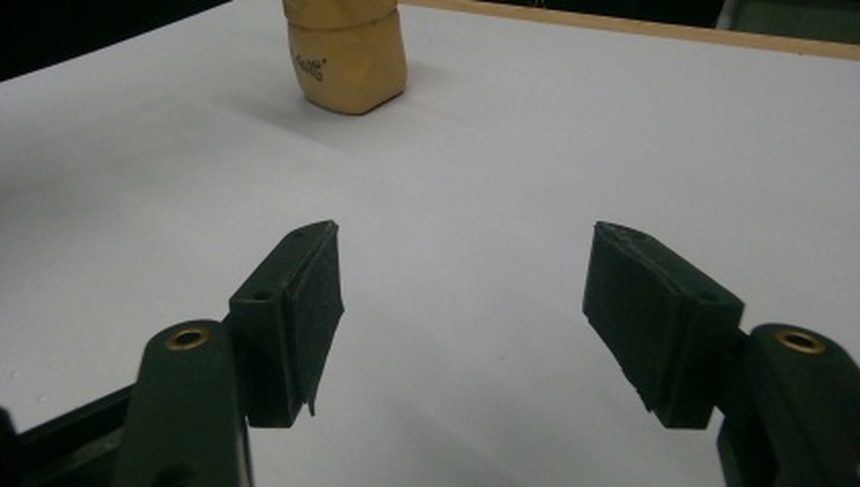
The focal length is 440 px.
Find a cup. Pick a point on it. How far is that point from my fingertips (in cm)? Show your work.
Where the fingertips would meet: pixel (464, 269), depth: about 11.2 cm
Cup: pixel (347, 53), depth: about 27.8 cm
Ahead = object depth - fingertip depth = 27.8 - 11.2 = 16.6 cm
Right of the fingertips: about -6.0 cm
Down from the fingertips: about -12.6 cm
Total distance = sqrt(ahead^2 + right^2 + down^2) = sqrt(16.6^2 + (-6.0)^2 + (-12.6)^2) = 21.7 cm
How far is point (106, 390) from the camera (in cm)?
16.7
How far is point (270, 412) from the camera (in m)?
0.08
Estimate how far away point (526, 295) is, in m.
0.18
